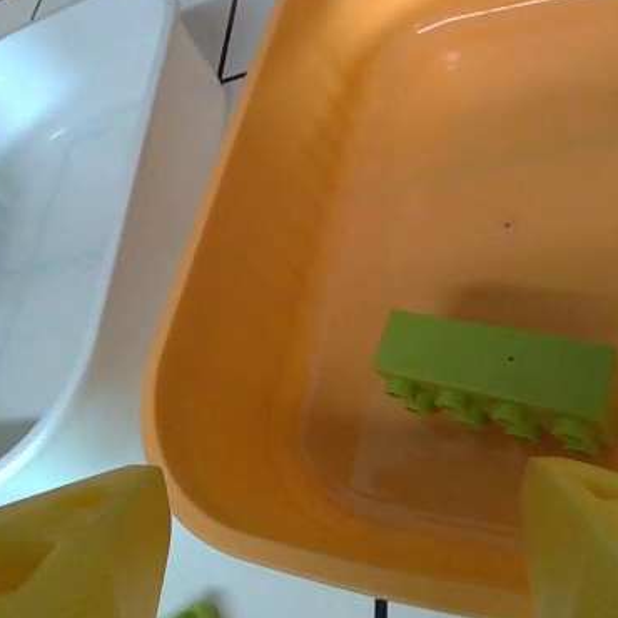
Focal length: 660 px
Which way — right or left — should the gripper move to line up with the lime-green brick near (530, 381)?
right
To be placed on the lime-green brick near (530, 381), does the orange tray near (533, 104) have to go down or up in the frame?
down
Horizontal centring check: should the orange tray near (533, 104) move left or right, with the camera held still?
left
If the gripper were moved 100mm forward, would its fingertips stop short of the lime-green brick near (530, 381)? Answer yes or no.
no
